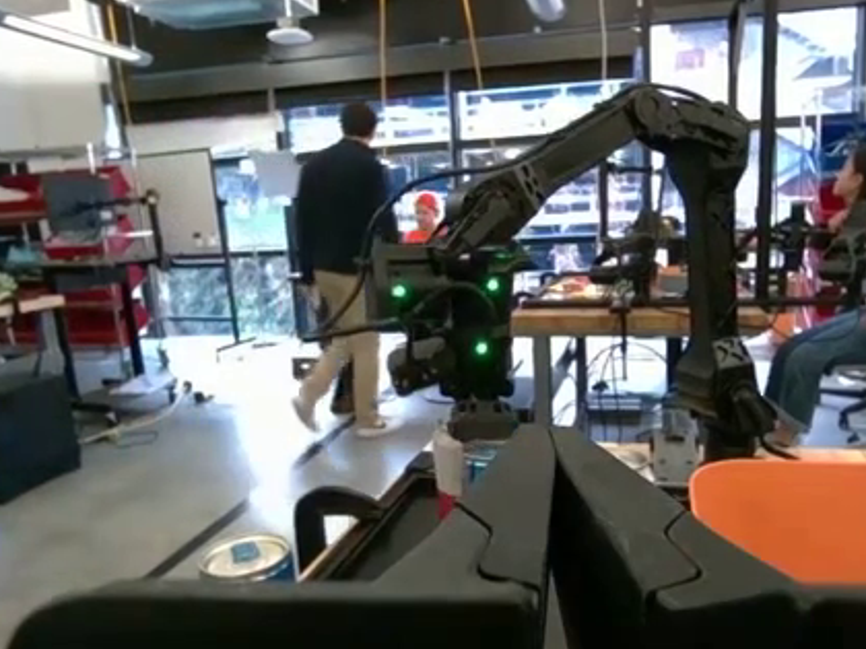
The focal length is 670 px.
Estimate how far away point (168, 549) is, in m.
2.52
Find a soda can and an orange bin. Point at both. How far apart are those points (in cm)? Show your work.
Soda can: at (248, 557), depth ≈ 39.1 cm
Orange bin: at (854, 524), depth ≈ 50.7 cm
Gap in the image plane ≈ 42.2 cm
Depth gap = 50.7 − 39.1 = 11.6 cm
Distance = √(gap in the image plane² + depth gap²) = √(42.2² + 11.6²) = 43.8 cm
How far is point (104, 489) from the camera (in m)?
3.12
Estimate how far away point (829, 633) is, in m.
0.04
